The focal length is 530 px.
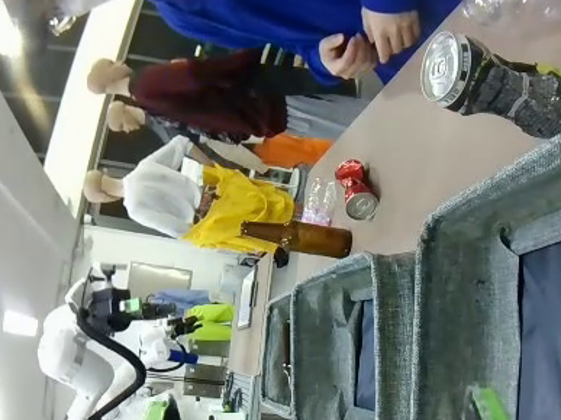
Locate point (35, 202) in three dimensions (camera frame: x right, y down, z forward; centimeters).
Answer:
(-209.8, -10.7, 420.1)

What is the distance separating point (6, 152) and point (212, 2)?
3225mm

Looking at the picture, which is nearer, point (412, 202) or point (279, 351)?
point (412, 202)

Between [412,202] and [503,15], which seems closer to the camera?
[503,15]

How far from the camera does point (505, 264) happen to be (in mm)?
430

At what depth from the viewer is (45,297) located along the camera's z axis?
15.060 feet

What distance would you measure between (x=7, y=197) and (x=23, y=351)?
1.363 metres

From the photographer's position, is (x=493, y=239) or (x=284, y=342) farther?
(x=284, y=342)

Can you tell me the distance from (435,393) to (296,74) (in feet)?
6.890

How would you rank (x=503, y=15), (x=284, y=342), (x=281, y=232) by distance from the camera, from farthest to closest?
(x=284, y=342) > (x=281, y=232) > (x=503, y=15)

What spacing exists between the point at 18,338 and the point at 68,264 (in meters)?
1.486

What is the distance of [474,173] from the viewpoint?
0.537 m

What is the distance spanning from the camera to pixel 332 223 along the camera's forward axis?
1049mm

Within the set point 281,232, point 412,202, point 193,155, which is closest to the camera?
point 412,202

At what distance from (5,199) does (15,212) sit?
0.228m

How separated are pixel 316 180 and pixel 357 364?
1.910ft

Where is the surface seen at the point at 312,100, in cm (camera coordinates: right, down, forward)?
(14.6, -51.6, 244.4)

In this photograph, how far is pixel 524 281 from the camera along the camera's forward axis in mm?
409

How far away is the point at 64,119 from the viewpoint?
506.2cm

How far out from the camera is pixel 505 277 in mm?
427

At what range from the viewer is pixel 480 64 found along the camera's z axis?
0.346 metres

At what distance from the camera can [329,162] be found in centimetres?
115.2

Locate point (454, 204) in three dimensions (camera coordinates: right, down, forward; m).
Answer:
(0.137, -0.006, 0.400)
